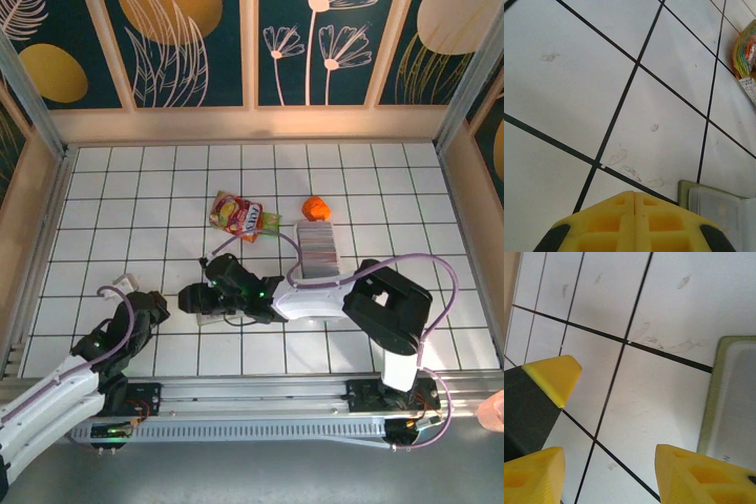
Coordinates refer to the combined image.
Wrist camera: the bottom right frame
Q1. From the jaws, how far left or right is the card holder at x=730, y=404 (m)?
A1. Best guess: 0.067 metres to the right.

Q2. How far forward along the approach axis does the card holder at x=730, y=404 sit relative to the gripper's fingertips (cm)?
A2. Around 2.7 centimetres to go.

